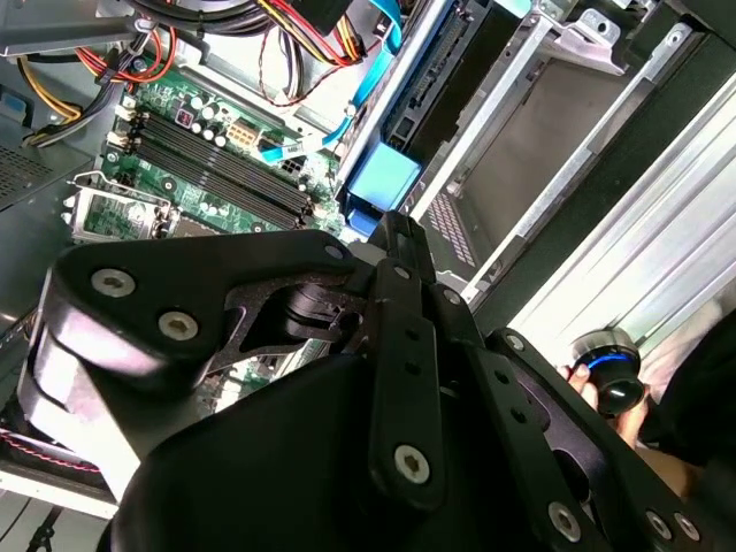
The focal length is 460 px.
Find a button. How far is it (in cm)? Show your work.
Location: (610, 373)
Edges: (591, 331), (632, 406)
Span in pixels = √((632 − 591)² + (406 − 331)²) = 85 px
Actual span ≈ 7.5 cm
Distance from the camera = focal length × actual span ÷ span in pixels = 460 × 7.5 ÷ 85 = 40.6 cm
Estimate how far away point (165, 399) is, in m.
0.071
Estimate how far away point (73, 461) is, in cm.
29.3
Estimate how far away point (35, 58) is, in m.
0.310
